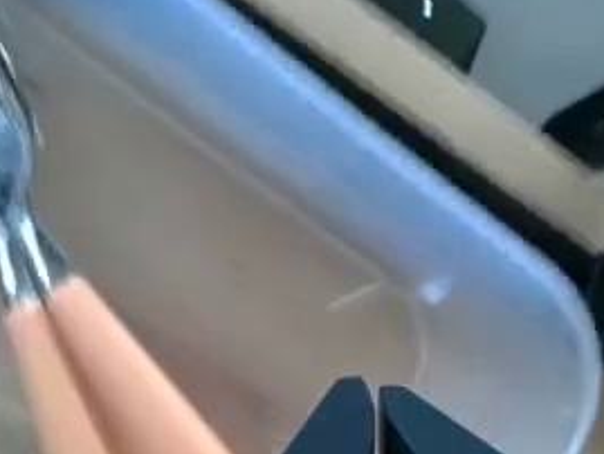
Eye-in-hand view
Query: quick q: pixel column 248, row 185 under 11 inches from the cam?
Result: Yes
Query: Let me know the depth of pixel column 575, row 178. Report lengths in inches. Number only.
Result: 8.3
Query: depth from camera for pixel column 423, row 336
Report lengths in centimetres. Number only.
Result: 21.1
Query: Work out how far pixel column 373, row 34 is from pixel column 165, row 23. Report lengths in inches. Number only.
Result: 2.4
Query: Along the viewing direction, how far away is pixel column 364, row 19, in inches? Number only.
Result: 8.6
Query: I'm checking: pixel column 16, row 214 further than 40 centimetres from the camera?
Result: No
